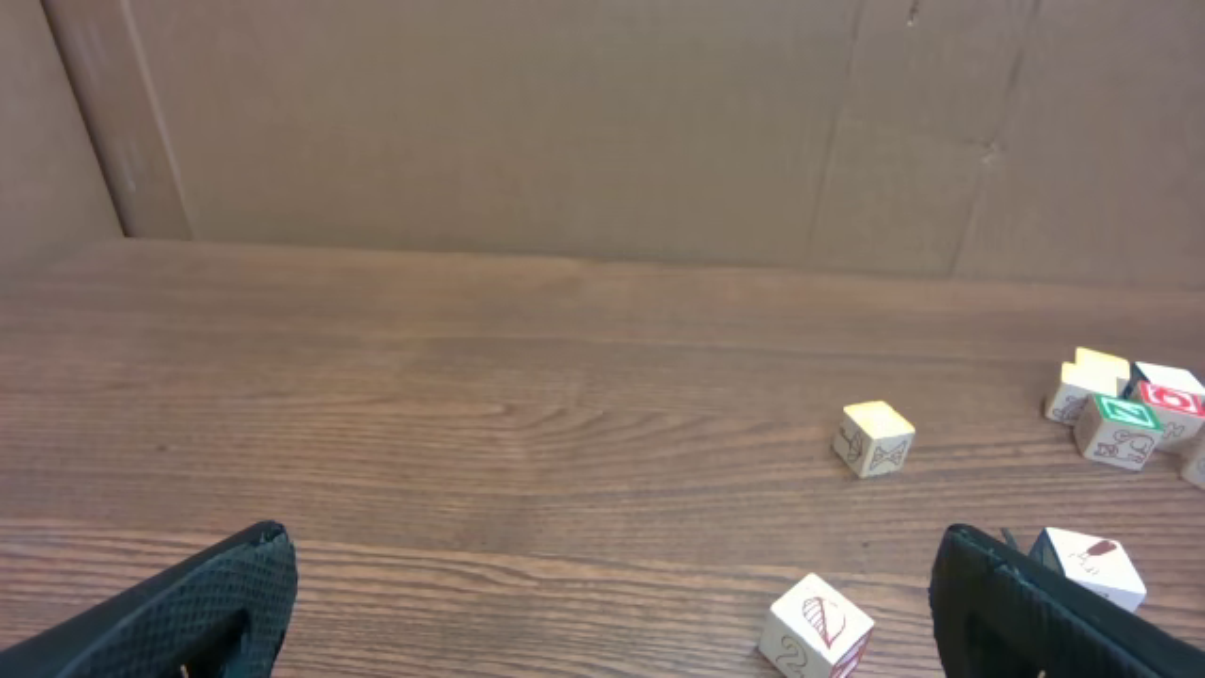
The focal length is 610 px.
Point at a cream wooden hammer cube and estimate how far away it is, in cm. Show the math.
Location: (876, 434)
Endpoints: (844, 409), (901, 466)
Size in pixels = sqrt((901 - 844)**2 + (466 - 409)**2) = 81 px
True size ~ 4.7 cm
Distance = focal length * true size / size in pixels = 610 * 4.7 / 81 = 35.4 cm
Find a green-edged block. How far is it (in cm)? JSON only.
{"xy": [1126, 413], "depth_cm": 36.0}
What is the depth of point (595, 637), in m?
0.264
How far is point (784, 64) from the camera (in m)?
0.526
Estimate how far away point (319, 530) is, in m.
0.312
